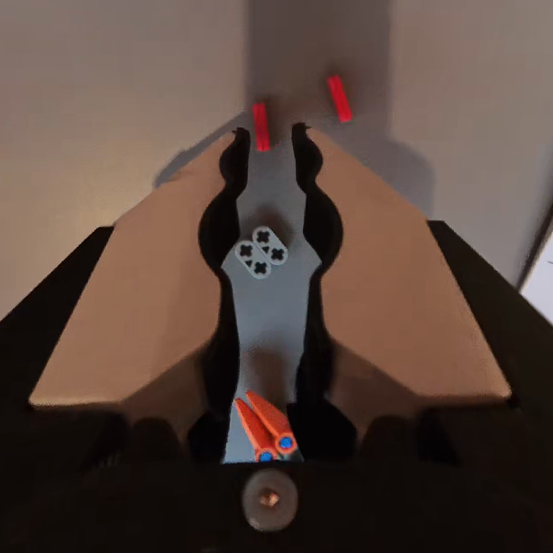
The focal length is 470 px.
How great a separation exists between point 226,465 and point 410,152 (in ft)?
0.442

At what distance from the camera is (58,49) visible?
138 millimetres

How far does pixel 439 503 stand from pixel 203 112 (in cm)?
13.0

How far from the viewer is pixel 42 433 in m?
0.066

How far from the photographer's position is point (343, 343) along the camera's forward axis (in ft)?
0.246

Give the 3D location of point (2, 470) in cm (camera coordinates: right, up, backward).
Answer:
(-3.3, -2.2, -6.3)

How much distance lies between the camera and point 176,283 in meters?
0.084

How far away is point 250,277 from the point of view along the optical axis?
0.171 m

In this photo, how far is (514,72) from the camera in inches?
6.25

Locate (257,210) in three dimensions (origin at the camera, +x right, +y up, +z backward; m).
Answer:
(-0.007, 0.024, -0.163)

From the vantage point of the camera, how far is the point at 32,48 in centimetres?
13.7

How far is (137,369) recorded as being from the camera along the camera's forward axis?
0.072 metres

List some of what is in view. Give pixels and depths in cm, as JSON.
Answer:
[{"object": "small red pin", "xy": [260, 126], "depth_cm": 15.0}, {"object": "grey table", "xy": [58, 39], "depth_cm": 13.7}]
